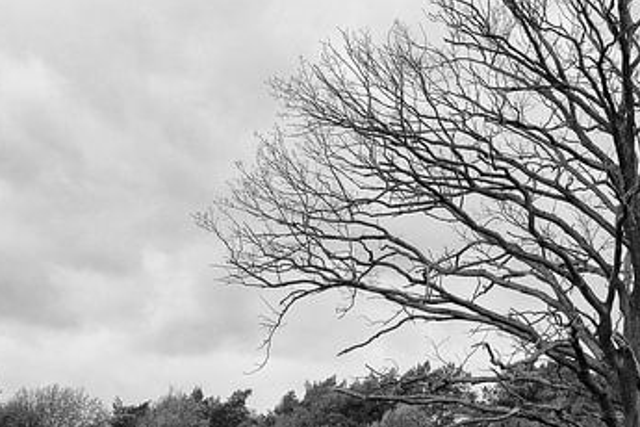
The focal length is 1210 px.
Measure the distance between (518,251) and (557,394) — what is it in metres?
3.29

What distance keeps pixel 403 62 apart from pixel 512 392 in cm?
625

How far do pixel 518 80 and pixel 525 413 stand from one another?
607 centimetres

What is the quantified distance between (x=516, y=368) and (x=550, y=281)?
169 cm

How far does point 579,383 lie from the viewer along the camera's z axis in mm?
22017

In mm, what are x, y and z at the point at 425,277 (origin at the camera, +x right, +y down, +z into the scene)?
(1845, 1111, 20989)

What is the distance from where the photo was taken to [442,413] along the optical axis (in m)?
22.6

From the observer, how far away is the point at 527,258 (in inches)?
846

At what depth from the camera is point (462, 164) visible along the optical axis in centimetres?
2144

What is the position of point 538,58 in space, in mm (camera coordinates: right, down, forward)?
(3946, -2796, 21492)

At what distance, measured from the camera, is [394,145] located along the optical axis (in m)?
21.6

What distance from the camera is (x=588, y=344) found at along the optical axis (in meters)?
21.7

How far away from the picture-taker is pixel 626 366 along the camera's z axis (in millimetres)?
21403

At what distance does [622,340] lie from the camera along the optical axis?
2100 cm

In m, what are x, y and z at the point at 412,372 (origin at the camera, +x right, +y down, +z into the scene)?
(1.85, 3.14, 24.04)

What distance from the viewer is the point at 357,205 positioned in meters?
21.9
